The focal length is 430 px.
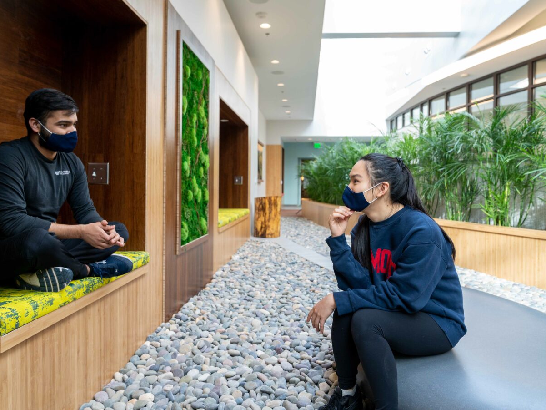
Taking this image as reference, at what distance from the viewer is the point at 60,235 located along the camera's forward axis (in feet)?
5.83

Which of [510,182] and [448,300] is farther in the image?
[510,182]

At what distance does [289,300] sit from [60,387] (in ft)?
6.97

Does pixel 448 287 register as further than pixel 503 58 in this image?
No

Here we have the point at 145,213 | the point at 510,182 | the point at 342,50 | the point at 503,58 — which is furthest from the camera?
the point at 342,50

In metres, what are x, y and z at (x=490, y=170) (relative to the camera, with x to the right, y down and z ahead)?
(2.49, -0.39, 4.92)

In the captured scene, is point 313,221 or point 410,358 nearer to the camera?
point 410,358

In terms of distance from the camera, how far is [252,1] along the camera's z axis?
5.19 metres

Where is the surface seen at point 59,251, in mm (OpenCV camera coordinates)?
(-799, 174, 1597)

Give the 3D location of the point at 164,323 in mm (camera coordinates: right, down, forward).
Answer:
(-730, 794, 2866)

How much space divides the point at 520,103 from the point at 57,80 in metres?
8.58

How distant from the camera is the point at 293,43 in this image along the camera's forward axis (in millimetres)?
6920

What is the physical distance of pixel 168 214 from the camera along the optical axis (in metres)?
2.93

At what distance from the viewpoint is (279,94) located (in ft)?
36.6

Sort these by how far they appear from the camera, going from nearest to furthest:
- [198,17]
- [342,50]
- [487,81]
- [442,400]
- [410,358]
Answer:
1. [442,400]
2. [410,358]
3. [198,17]
4. [487,81]
5. [342,50]

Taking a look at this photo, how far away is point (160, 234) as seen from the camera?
2.79m

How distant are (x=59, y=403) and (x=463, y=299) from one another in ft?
6.53

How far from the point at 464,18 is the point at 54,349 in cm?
993

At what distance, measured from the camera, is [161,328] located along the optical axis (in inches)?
109

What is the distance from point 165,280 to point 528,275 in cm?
341

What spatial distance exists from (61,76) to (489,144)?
4.63 metres

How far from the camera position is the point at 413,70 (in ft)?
40.5

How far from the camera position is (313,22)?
6016 millimetres
